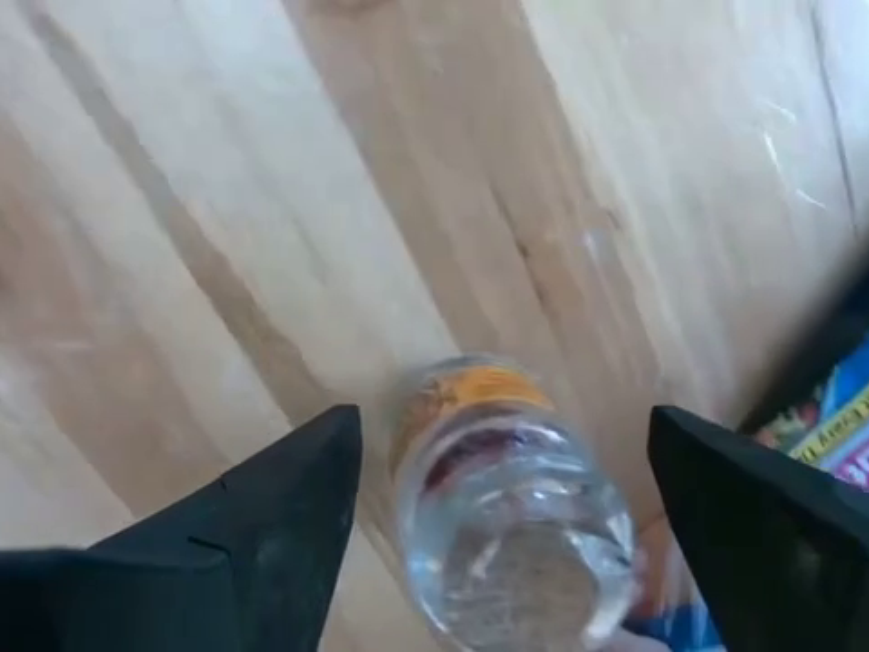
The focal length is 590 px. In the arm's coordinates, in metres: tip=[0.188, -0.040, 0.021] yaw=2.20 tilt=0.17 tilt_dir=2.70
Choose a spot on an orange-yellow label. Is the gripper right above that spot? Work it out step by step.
Orange-yellow label: pixel (486, 383)
Going straight down, the gripper lands at: (511, 430)
Gap right in the picture: about 0.000 m
Gap up in the picture: about 0.001 m
Picture right, in the arm's axes = (cos(yaw), sin(yaw)) = (cos(2.20), sin(2.20)) = (-0.589, 0.808)
Picture up, in the arm's axes = (-sin(yaw), cos(yaw)) = (-0.808, -0.589)
Move = gap right * picture right + gap up * picture up = 0.000 * (-0.589, 0.808) + 0.001 * (-0.808, -0.589) = (-0.001, -0.001) m
Goal = tip + move = (0.188, -0.040) + (-0.001, -0.001) = (0.187, -0.041) m
Distance to move = sqrt((-0.001)^2 + (-0.001)^2) = 0.001 m
Lined up (within 0.02 m)? 0.001 < 0.02, so yes
